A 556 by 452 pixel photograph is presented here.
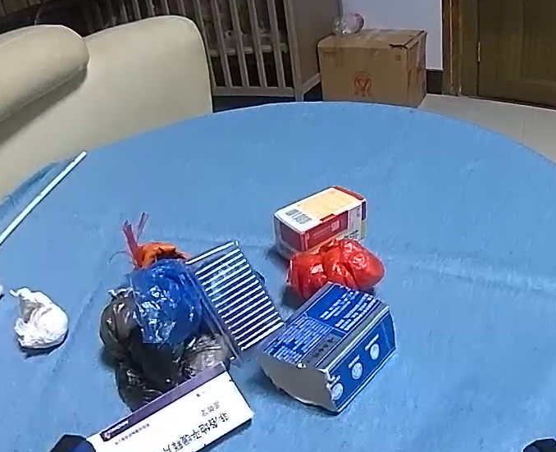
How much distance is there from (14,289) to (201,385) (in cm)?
32.4

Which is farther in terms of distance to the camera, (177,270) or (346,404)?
(177,270)

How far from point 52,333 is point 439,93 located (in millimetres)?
2581

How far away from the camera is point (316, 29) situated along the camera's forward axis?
2309 millimetres

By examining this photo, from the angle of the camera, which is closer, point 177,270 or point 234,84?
point 177,270

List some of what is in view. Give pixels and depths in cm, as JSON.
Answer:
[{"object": "counter", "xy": [461, 221], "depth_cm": 52.2}]

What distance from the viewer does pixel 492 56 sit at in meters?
2.412

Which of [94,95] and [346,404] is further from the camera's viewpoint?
[94,95]

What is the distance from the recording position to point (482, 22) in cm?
233.3

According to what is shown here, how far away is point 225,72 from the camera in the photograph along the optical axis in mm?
2368

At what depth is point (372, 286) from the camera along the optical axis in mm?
428

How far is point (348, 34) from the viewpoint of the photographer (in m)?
2.434

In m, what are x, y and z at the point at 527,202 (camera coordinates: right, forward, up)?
(0.291, 0.541, 0.034)

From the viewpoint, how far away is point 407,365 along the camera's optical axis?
14.48 inches

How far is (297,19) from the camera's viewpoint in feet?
7.032

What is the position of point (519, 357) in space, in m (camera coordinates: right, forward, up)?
(0.190, 0.353, -0.099)

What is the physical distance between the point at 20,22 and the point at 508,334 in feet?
13.327

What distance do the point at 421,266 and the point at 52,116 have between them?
67.1 cm
